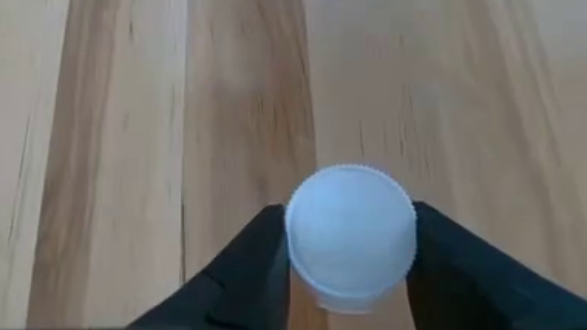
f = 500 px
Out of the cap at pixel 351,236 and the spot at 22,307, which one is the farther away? spot at 22,307
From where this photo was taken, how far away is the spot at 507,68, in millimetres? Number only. 179
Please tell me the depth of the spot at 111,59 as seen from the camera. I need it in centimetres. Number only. 17.7
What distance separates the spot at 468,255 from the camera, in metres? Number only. 0.080
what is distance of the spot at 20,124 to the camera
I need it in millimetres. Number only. 169
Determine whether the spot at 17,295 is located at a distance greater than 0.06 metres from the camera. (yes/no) Yes
